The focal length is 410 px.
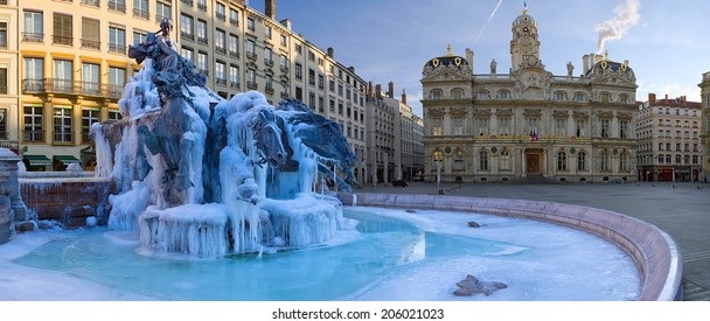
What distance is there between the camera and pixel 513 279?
7893 mm

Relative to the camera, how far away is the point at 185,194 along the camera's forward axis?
1213 centimetres

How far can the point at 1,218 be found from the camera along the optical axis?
11.0m

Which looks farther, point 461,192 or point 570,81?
point 570,81

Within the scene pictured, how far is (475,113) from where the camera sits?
6328 cm

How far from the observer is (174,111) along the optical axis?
1161cm

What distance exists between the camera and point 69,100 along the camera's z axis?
30458 millimetres

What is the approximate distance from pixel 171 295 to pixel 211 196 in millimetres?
6477

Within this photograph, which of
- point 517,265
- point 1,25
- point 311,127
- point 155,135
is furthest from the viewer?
point 1,25

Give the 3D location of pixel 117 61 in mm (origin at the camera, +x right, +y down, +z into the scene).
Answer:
(-18627, -7783, 32371)

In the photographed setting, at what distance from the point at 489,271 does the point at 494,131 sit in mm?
57976

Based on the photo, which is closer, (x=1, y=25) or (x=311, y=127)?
(x=311, y=127)

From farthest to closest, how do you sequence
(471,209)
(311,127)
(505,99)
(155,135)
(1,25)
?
1. (505,99)
2. (1,25)
3. (471,209)
4. (311,127)
5. (155,135)

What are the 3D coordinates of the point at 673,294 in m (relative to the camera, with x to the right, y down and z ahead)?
(3.52, 1.49, 4.53)

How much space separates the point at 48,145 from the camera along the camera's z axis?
29.6 meters

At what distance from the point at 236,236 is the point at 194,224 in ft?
3.81

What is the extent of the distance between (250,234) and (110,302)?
647 centimetres

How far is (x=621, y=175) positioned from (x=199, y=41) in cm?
6422

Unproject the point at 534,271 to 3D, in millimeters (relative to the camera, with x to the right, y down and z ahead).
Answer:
(3723, 2303, 8514)

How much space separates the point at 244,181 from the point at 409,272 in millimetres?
5436

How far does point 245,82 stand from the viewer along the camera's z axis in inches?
1664

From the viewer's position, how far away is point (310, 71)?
173 feet

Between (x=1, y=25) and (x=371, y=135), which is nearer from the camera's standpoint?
(x=1, y=25)
